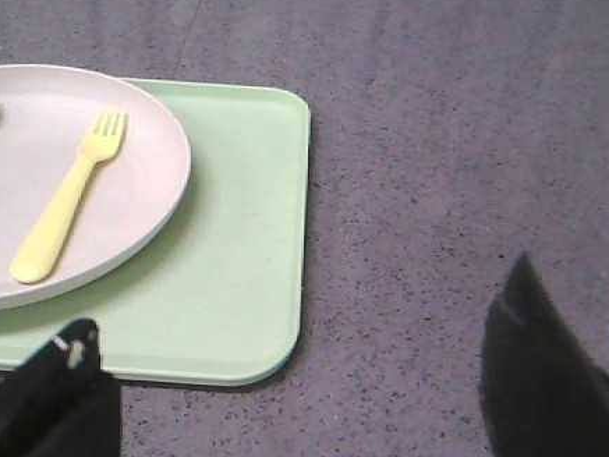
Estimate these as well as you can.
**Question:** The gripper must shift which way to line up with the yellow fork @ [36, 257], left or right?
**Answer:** Left.

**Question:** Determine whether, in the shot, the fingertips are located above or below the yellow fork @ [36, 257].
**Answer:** Below.

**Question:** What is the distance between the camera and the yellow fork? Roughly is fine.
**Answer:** 39 centimeters.

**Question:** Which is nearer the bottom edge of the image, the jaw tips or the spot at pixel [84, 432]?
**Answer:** The spot at pixel [84, 432].

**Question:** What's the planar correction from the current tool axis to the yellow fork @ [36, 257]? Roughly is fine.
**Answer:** Left by 14 centimeters; down by 11 centimeters.

